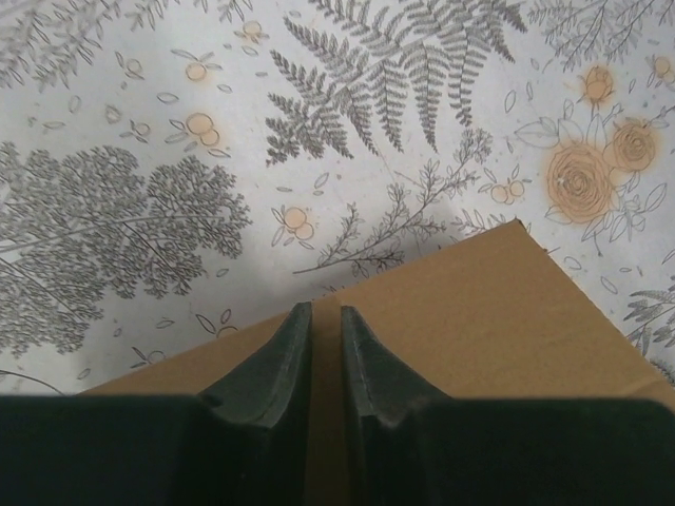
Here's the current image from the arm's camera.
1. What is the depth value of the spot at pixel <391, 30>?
Around 0.226 m.
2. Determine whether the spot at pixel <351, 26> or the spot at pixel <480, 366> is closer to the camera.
Pretty sure it's the spot at pixel <480, 366>.
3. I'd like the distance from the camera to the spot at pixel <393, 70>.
It's about 0.225 m away.
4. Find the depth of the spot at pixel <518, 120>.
It's 0.237 m away.
